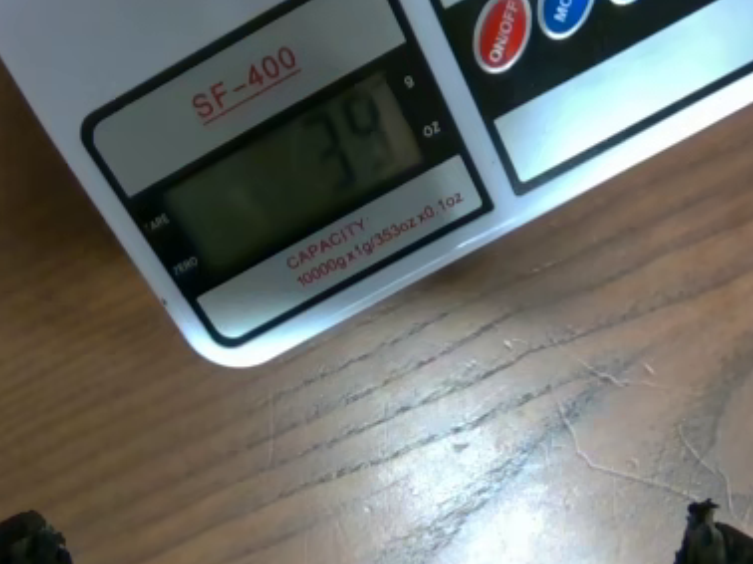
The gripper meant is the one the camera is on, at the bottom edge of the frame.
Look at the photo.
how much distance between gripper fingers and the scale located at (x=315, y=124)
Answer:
Roughly 8.5 cm
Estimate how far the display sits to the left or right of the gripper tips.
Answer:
2.5 cm to the left
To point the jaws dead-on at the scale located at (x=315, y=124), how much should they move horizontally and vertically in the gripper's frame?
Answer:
1.1 cm to the left; 5.2 cm up
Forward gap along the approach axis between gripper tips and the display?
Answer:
Roughly 6.3 cm
